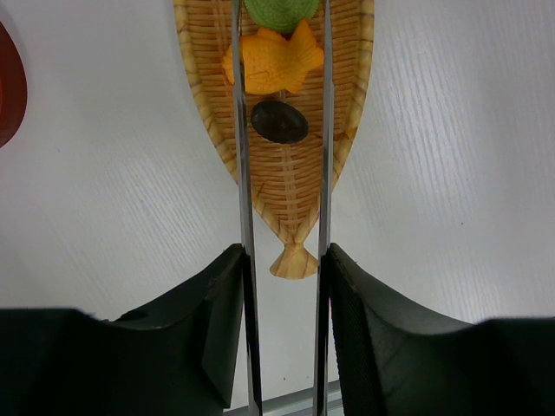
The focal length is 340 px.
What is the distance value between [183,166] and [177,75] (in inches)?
2.40

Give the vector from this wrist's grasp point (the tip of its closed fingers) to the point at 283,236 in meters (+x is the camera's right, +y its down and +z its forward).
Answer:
(0.000, -0.002, 0.058)

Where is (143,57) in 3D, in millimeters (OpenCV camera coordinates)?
(-90, -98, 218)

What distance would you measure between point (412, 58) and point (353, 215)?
0.370 ft

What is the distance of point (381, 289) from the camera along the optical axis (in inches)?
3.71

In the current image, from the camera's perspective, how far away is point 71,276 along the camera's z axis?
27.2 centimetres

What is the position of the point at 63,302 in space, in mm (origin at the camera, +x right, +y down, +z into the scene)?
(-182, 78, 280)

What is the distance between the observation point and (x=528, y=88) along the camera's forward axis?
22.3 centimetres

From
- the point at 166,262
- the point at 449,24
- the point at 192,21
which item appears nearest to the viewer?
the point at 192,21

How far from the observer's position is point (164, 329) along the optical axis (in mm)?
54

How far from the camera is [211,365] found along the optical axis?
78 mm

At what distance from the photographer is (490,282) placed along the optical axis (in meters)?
0.272

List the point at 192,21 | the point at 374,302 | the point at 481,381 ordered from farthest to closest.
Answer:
the point at 192,21 → the point at 374,302 → the point at 481,381

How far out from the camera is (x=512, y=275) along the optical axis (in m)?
0.270

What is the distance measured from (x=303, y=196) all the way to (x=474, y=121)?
0.131 meters

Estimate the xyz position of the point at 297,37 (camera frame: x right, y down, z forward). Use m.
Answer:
(0.009, -0.098, 0.194)

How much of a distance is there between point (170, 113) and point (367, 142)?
0.448ft

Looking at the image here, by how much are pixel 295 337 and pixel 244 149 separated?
0.171m

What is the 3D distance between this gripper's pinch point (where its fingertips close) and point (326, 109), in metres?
0.102

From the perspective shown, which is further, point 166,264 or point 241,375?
point 241,375

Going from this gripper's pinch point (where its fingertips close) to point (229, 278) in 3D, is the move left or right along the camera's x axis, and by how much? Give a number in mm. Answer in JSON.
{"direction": "left", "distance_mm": 17}

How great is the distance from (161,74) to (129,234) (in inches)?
4.74

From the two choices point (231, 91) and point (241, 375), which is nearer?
point (231, 91)

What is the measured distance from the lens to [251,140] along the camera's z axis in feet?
0.705

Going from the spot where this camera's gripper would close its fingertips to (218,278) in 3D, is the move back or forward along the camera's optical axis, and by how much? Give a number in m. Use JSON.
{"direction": "back", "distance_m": 0.047}

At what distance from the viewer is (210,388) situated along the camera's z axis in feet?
0.258

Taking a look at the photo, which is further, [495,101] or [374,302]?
[495,101]
